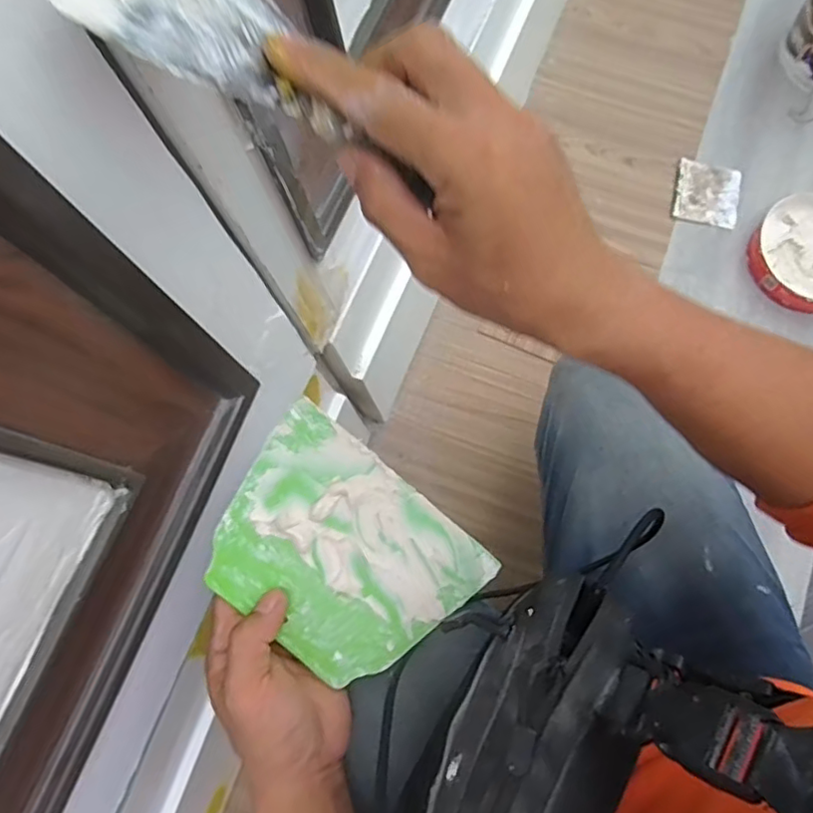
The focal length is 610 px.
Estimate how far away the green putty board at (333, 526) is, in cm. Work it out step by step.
Endpoints: (270, 433), (472, 596)
Physical size ≈ 16.8 cm
Size in pixels = √((472 − 270)² + (596 − 433)²) = 260 px
Depth = focal length × physical size / size in pixels = 610 × 16.8 / 260 = 39.4 cm
